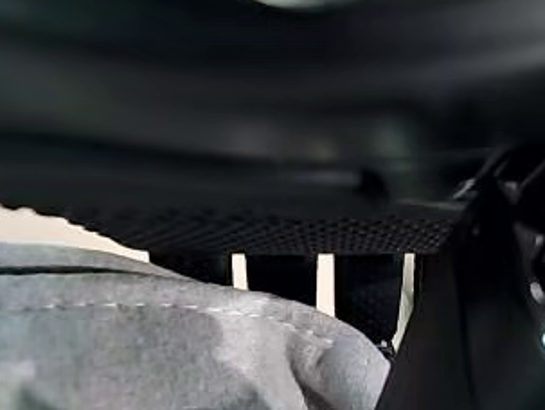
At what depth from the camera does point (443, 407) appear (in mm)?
61

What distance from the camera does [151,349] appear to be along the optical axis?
0.283ft

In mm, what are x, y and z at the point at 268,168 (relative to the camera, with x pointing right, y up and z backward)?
(0, 4, -63)

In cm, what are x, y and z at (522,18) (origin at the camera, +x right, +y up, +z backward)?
(2.1, 1.5, -4.7)

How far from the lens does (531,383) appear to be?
52 mm

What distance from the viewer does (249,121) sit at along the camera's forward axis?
0.191ft

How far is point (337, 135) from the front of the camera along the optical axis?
5.8cm

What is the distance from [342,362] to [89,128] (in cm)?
5.5

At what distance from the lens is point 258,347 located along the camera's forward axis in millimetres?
89

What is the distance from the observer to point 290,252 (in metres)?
0.082

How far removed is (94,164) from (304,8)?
30mm

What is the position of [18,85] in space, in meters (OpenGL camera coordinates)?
(-0.023, 0.011, -0.058)

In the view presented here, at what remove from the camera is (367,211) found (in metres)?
0.070

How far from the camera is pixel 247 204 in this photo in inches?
2.81

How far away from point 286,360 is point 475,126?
0.053 metres

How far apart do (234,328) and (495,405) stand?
0.046m
